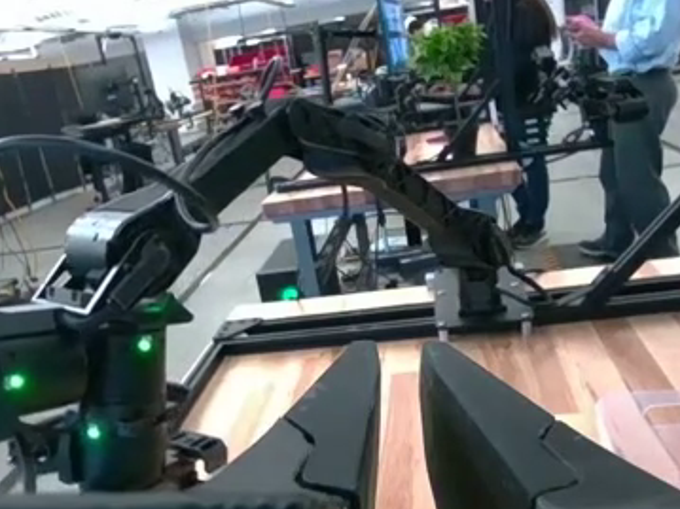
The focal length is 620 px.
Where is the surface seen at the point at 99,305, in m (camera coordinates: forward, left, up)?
(0.379, 0.148, -0.032)

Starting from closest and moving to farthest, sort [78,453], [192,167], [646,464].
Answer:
[78,453]
[192,167]
[646,464]

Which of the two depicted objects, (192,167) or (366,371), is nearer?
(366,371)

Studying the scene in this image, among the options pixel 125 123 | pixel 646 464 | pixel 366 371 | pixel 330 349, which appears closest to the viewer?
pixel 366 371

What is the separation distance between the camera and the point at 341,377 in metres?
0.089

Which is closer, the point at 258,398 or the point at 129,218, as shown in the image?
the point at 129,218

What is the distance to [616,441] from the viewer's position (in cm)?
54.4

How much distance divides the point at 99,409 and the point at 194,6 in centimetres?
484.0

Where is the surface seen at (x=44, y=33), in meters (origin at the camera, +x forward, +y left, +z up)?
(4.605, 2.195, 1.645)

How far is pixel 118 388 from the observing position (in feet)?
1.273

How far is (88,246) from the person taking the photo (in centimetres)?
39.4

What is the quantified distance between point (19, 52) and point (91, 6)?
63.7cm

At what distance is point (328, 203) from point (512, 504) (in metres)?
1.728

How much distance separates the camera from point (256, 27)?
480.6cm

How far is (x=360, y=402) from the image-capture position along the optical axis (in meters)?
0.079

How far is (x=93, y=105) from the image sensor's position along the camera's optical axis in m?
4.652

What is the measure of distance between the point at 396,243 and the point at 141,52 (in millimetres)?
3121

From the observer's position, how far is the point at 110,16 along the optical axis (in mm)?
4662

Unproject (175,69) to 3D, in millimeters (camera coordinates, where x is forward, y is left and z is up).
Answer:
(4811, 1280, 1440)

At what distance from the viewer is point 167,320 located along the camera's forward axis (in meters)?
0.407

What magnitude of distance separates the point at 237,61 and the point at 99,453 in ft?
15.565

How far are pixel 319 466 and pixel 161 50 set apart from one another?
5.158 m

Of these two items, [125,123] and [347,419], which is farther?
[125,123]
